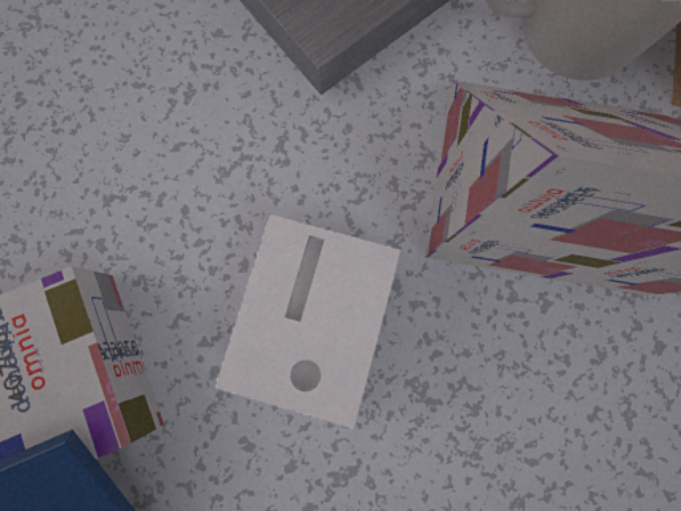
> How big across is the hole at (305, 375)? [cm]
about 1.5 cm
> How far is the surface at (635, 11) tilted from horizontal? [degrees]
about 89°
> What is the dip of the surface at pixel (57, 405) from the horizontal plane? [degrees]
about 0°
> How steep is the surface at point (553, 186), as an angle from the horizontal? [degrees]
about 90°
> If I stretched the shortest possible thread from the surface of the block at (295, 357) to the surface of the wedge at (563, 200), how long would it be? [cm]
about 2.5 cm
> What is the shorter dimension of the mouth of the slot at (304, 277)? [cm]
about 0.9 cm
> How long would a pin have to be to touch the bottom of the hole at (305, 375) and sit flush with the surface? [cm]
about 1.0 cm
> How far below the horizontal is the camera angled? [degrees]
about 81°
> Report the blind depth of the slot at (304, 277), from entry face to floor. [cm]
about 0.8 cm
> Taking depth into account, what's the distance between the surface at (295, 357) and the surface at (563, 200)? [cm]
about 14.0 cm
